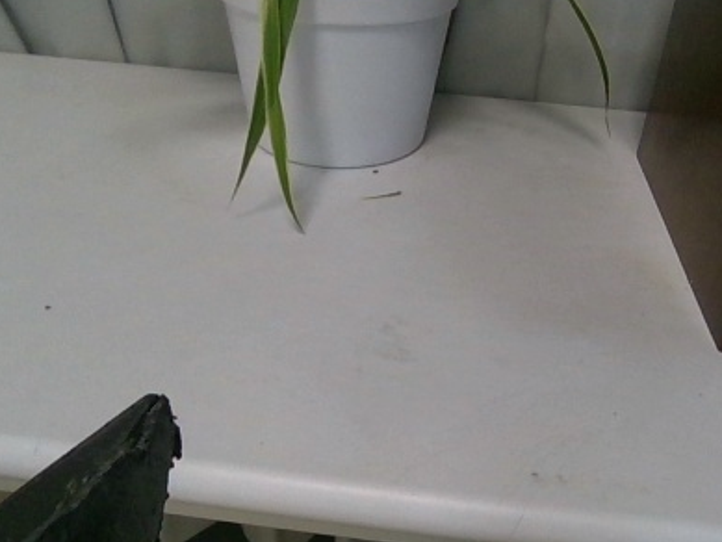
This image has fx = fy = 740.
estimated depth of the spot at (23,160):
57.3 centimeters
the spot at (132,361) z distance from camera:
38.0 centimeters
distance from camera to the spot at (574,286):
44.1 centimeters
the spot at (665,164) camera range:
52.1 centimeters
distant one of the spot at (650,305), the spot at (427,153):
the spot at (427,153)
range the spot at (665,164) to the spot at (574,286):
14.8 centimeters
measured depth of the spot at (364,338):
39.5 centimeters
